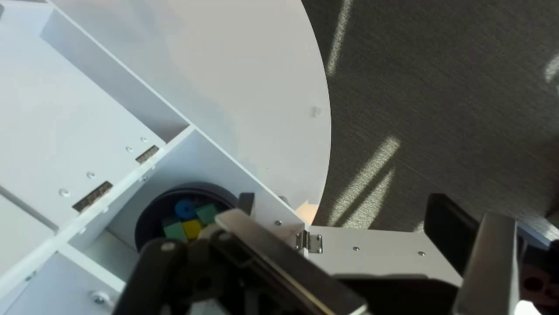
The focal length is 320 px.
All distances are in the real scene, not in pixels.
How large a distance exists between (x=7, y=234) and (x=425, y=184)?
1489 mm

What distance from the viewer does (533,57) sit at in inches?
46.91

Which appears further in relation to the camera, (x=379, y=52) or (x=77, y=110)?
(x=379, y=52)

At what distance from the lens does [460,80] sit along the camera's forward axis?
124.3cm

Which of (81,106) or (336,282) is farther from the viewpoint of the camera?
(81,106)

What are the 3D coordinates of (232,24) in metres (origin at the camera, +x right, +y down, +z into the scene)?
(-0.076, -0.210, 0.500)

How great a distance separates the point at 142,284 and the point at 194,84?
495 millimetres

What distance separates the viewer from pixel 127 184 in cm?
30.5

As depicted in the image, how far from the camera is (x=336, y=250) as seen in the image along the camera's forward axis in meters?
0.50

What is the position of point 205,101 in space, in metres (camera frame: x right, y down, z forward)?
(-0.129, -0.099, 0.550)

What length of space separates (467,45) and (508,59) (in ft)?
0.55

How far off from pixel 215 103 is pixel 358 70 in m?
0.86

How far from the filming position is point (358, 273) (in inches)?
18.00

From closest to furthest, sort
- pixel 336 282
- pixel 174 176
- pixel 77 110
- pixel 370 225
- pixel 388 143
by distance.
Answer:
1. pixel 336 282
2. pixel 77 110
3. pixel 174 176
4. pixel 388 143
5. pixel 370 225

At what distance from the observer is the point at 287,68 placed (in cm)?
51.9

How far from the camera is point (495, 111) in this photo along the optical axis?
1.28m

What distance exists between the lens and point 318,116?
21.55 inches

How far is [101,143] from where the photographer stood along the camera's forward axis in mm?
311

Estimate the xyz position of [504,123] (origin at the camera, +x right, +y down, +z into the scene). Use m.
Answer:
(0.908, -0.146, 1.301)

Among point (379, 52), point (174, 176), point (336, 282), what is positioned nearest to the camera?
point (336, 282)

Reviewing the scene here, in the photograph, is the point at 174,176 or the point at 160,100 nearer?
the point at 160,100

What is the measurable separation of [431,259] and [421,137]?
978 mm
